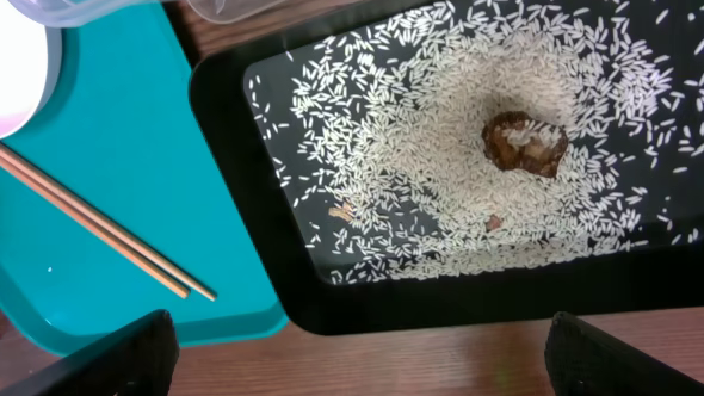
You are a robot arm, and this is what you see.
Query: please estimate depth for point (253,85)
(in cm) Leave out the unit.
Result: 23.4
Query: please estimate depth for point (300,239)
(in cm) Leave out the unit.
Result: 27.7
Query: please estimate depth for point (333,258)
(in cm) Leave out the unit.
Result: 28.0
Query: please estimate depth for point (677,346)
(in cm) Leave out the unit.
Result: 25.3
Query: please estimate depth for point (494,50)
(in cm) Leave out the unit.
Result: 19.7
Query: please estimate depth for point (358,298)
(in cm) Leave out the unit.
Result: 28.0
